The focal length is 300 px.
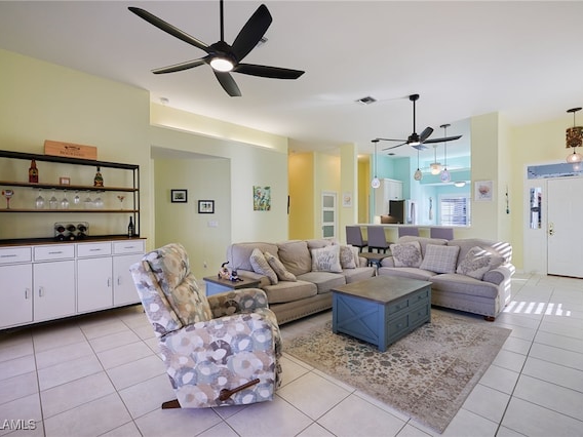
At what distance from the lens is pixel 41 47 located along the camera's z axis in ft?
10.9

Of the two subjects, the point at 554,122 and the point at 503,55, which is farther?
the point at 554,122

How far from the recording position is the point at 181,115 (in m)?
5.27

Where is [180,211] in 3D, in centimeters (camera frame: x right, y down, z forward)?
(-218, -13, 579)

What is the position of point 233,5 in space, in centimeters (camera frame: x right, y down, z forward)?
(-51, -189, 262)

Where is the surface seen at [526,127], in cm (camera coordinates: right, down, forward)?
(495, -192, 619)

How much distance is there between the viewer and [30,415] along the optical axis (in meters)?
1.96

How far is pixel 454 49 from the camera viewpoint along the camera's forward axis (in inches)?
130

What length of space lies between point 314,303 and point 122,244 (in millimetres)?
2573

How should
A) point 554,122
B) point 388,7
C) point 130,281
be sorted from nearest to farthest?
1. point 388,7
2. point 130,281
3. point 554,122

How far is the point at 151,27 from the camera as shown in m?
2.94

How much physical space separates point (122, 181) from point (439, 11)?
4316 millimetres

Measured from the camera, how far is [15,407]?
204 cm

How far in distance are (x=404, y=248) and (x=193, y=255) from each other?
3.94 metres

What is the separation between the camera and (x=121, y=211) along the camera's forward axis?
4.08 meters

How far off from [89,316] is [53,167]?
1.96m

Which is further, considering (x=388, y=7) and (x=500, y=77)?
(x=500, y=77)

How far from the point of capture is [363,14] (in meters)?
2.74

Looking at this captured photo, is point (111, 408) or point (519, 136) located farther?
point (519, 136)

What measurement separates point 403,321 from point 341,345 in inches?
27.7

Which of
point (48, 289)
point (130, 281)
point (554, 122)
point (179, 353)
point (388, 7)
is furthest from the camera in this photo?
point (554, 122)

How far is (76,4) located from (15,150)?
193 cm

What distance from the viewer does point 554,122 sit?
231 inches
